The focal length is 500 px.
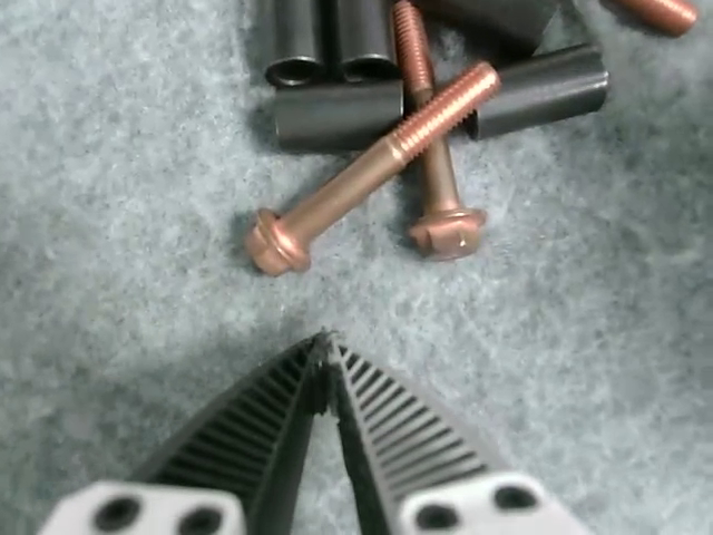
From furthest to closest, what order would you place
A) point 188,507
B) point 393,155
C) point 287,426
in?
point 393,155 > point 287,426 > point 188,507

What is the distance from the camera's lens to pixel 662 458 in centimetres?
12.6

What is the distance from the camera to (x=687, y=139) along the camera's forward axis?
5.20 inches

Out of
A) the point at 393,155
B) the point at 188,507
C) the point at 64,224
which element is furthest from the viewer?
the point at 64,224

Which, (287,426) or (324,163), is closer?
(287,426)

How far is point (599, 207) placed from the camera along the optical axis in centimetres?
13.3

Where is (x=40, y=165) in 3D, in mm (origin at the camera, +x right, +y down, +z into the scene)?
(-93, -30, 147)

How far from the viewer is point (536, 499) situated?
0.239 feet

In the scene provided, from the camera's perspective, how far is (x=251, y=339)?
0.137m

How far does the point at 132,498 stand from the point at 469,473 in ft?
0.167

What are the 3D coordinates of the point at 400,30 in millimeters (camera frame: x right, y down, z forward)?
(12, -64, 137)

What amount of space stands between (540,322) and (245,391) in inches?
3.04

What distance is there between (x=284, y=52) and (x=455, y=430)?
10.0cm

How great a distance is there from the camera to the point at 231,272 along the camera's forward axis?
0.456 ft

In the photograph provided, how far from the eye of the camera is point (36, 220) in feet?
0.478

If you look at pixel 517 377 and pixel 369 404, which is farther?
pixel 517 377

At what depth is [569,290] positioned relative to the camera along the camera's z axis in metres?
0.132

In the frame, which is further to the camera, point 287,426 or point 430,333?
point 430,333

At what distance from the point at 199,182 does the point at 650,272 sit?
12.3 centimetres

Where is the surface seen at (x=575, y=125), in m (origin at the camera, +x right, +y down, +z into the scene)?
(0.059, -0.038, 0.135)

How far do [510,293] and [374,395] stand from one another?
0.172 feet

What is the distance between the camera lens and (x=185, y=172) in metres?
0.143

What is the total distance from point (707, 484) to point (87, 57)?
206 millimetres
